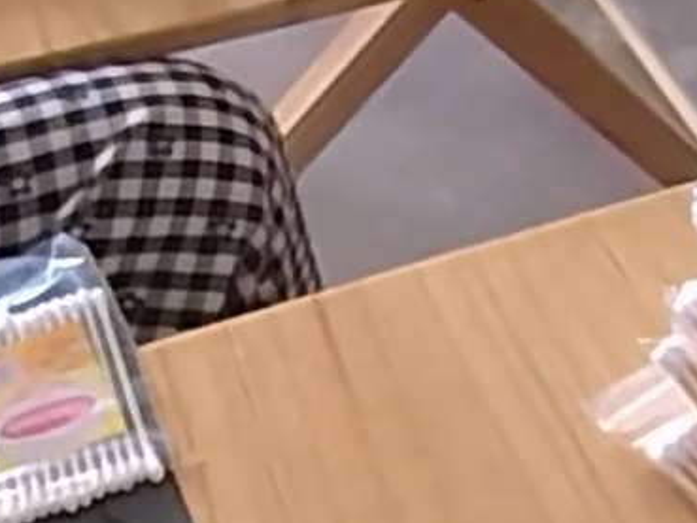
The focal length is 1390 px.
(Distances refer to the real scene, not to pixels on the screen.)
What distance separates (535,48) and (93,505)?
528 millimetres

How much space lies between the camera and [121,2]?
1.746ft

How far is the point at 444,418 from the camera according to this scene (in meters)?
0.422

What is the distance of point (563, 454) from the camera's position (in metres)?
0.416

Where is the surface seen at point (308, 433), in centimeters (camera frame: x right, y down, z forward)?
(-1.2, 5.1, 41.7)

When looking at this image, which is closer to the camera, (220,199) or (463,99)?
(220,199)

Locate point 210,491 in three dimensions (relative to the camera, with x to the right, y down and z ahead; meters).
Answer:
(-0.040, 0.067, 0.405)

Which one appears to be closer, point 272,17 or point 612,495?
point 612,495

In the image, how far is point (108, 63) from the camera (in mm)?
518

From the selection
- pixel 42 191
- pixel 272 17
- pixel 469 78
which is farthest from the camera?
pixel 469 78

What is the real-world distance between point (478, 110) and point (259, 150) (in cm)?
82.1

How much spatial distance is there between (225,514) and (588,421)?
0.111 m

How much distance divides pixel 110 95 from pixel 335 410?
0.155 meters

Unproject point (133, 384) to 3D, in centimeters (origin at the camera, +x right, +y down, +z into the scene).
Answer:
(-6.5, 3.7, 42.2)

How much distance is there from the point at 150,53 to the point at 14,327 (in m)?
0.143

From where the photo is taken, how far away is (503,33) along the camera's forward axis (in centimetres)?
83.7

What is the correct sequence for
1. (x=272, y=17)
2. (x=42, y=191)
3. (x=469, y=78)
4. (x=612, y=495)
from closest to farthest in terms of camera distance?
(x=612, y=495)
(x=42, y=191)
(x=272, y=17)
(x=469, y=78)

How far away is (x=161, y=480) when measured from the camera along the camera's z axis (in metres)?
0.405

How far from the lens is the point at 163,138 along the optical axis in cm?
49.9

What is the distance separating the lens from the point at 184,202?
0.501 metres

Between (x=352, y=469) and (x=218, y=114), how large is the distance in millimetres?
164

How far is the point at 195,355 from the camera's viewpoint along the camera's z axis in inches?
17.02

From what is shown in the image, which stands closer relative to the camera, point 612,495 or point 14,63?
point 612,495
